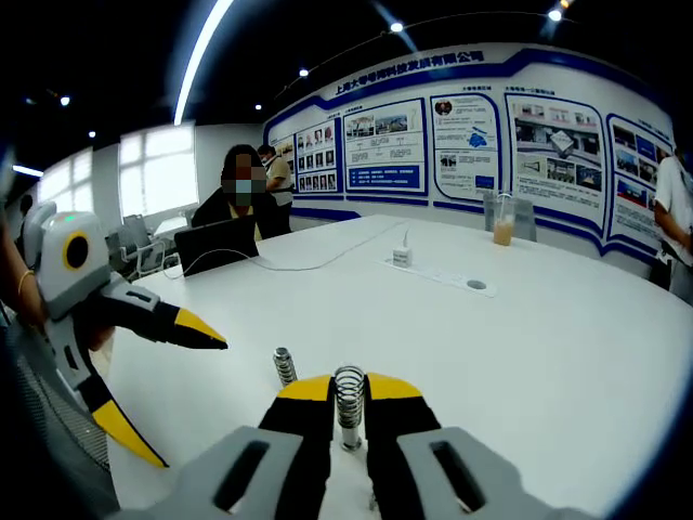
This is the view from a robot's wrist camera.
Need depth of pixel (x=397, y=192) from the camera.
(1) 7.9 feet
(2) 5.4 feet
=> 1
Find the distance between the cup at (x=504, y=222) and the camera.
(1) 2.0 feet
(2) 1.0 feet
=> 1
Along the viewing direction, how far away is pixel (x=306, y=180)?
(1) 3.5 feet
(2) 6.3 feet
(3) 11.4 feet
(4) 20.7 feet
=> 3
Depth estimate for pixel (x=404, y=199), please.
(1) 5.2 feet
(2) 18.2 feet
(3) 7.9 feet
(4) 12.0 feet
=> 3
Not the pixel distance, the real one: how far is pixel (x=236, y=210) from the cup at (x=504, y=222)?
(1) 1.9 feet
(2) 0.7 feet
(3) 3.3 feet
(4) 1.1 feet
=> 3
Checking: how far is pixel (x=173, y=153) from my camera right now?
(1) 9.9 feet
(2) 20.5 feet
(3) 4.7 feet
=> 1
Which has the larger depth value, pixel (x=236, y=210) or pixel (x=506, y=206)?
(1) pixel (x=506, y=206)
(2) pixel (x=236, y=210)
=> 2
